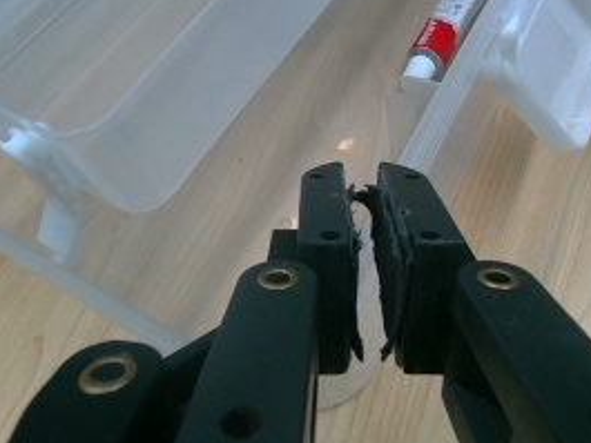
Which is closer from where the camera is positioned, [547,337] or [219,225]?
[547,337]

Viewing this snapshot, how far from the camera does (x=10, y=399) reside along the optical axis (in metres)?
0.233

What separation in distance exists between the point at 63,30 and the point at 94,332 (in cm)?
25.5

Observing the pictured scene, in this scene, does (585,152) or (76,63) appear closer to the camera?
(585,152)

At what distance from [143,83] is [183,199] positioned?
4.13 inches

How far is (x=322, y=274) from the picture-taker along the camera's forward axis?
0.084 metres

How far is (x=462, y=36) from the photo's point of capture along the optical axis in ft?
0.894

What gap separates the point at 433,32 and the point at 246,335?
0.791 feet

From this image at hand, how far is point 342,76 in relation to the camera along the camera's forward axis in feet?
0.943

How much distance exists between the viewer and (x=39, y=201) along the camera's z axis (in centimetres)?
29.3

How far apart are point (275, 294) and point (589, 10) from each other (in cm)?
18.9

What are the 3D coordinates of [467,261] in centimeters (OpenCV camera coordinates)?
(2.9, 0.7, 8.0)

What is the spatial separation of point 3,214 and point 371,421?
241 millimetres

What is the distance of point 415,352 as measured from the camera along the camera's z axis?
0.281 ft

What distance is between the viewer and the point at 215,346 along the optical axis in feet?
0.208

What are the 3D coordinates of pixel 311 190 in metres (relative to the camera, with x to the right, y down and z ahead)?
(0.003, -0.007, 0.102)

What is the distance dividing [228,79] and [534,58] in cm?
19.6

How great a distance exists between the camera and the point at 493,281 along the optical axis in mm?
75

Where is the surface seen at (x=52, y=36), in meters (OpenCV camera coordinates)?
(-0.184, -0.141, 0.374)

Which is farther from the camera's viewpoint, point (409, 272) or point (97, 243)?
point (97, 243)

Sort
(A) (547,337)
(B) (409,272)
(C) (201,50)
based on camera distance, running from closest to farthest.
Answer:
(A) (547,337), (B) (409,272), (C) (201,50)

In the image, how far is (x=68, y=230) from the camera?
0.276m

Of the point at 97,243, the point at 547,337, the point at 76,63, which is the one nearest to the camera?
the point at 547,337
